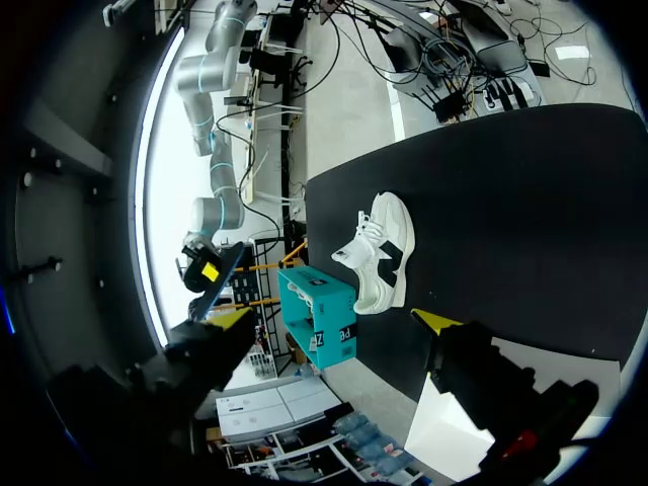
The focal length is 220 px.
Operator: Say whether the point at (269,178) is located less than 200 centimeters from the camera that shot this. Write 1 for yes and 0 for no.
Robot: 0
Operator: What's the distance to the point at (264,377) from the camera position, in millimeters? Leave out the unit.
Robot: 2888
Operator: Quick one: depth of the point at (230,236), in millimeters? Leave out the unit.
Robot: 3059
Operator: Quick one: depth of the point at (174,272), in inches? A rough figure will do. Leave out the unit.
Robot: 103
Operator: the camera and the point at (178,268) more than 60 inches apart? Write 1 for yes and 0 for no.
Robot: 1
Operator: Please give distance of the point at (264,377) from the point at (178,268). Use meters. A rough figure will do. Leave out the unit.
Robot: 2.23
